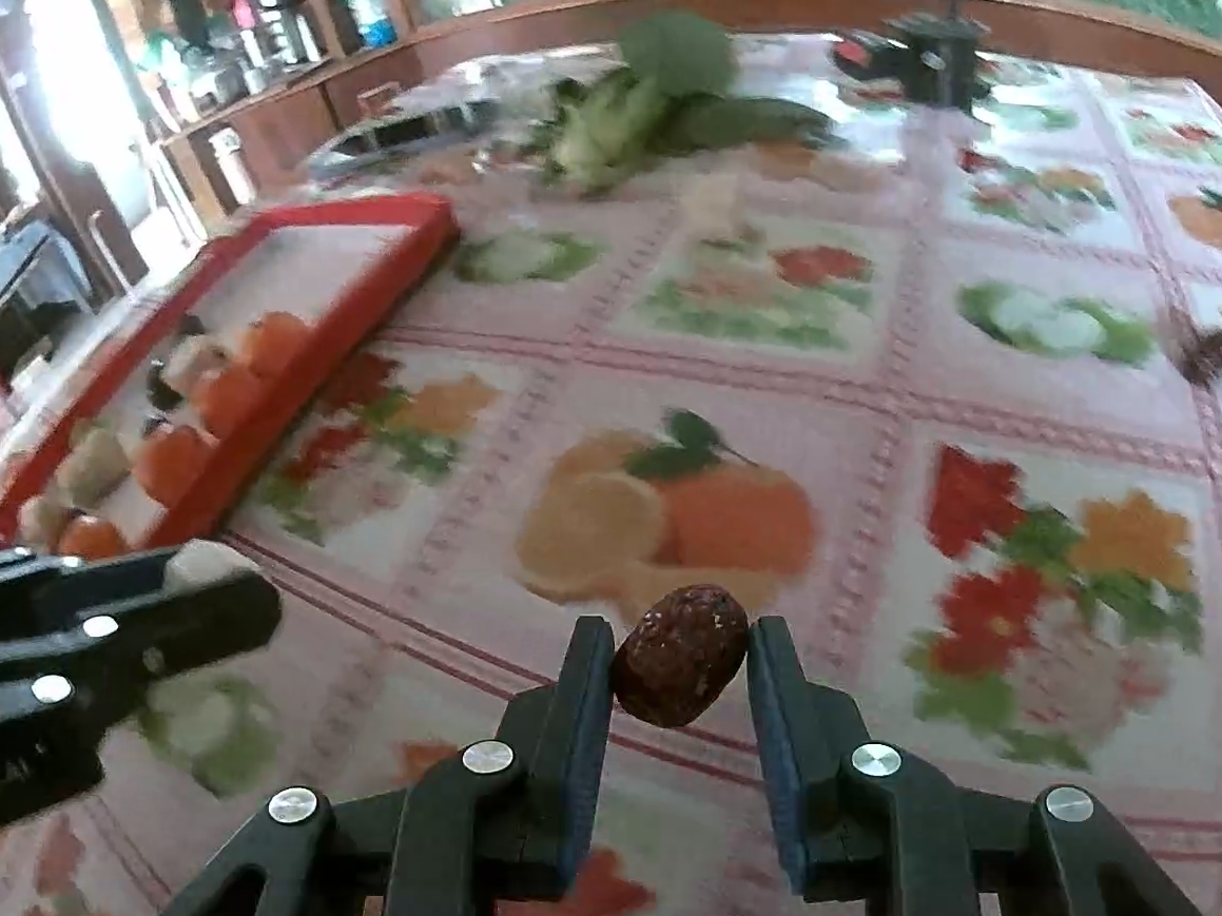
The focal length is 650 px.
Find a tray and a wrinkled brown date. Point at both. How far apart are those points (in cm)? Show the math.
Tray: pixel (387, 253), depth ≈ 26.8 cm
Wrinkled brown date: pixel (685, 648), depth ≈ 11.1 cm
Offset across the image ≈ 18.7 cm
Depth offset = 26.8 − 11.1 = 15.7 cm
Total distance = √(offset across the image² + depth offset²) = √(18.7² + 15.7²) = 24.4 cm
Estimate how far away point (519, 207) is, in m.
0.339
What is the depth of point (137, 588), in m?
0.124
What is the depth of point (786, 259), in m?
0.265
